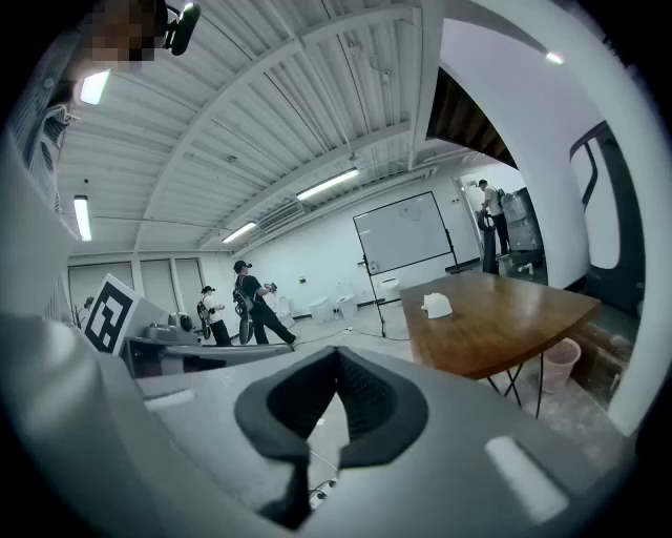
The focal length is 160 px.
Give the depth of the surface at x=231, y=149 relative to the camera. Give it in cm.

It's about 159.6 cm away.

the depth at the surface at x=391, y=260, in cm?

That's 217.2 cm.

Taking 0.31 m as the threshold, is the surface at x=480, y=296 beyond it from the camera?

yes

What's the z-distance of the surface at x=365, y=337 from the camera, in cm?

219.7 cm.

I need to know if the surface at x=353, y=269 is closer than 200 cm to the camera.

no

